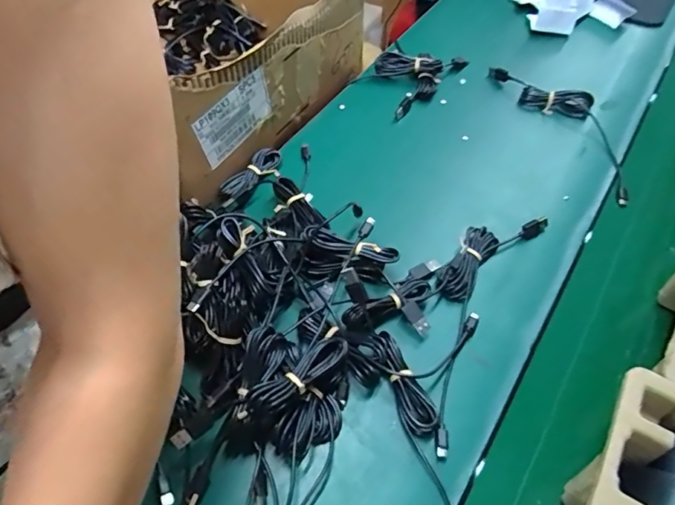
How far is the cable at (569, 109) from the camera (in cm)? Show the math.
Edge pixels: (489, 67), (627, 204)
True size ≈ 24.5 cm
Apparent size = sqrt((627 - 489)^2 + (204 - 67)^2) = 194 px
Focal length ≈ 500 px
Distance from the camera = focal length * true size / apparent size = 500 * 24.5 / 194 = 63.1 cm
